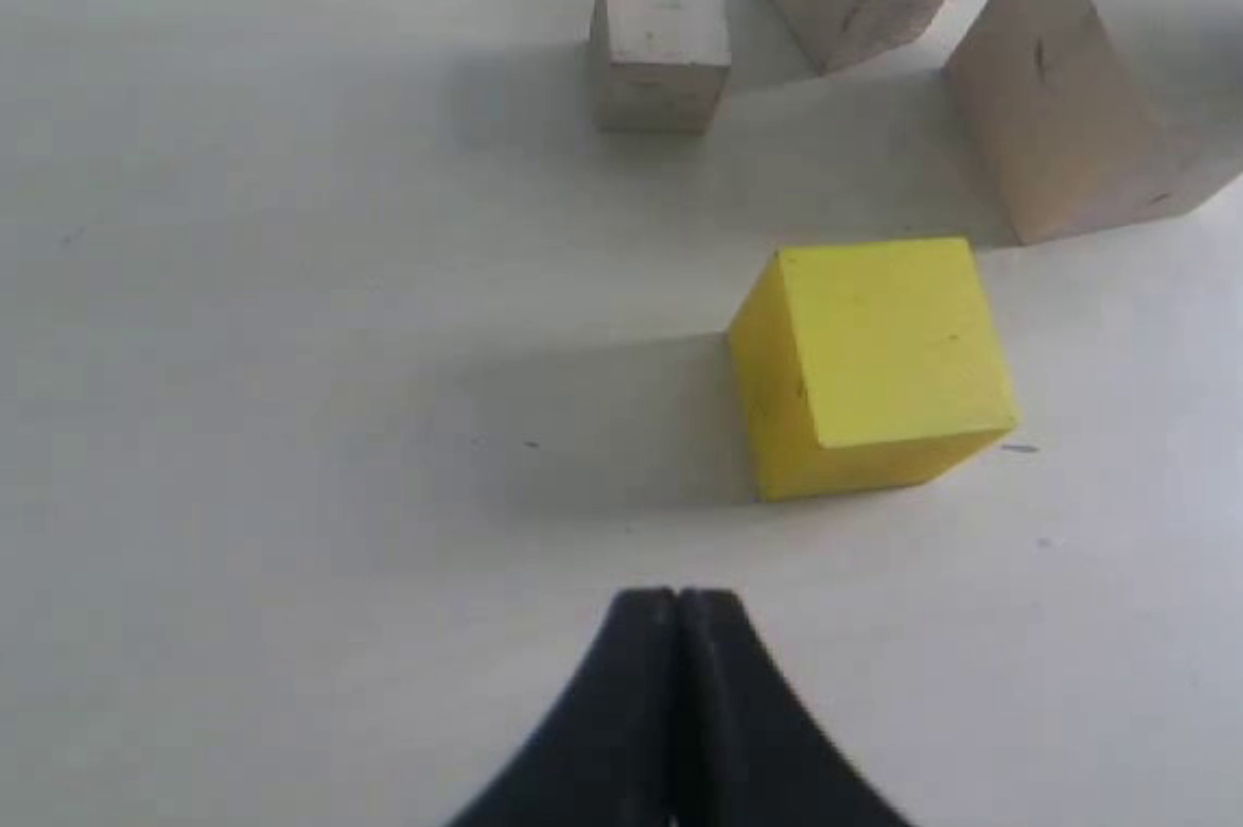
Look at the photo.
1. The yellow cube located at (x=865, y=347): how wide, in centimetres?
approximately 7.9cm
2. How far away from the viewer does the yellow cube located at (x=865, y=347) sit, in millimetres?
approximately 294mm
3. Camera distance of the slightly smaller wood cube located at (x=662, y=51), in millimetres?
approximately 345mm
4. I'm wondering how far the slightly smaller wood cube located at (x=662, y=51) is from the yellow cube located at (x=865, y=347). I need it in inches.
approximately 4.8in
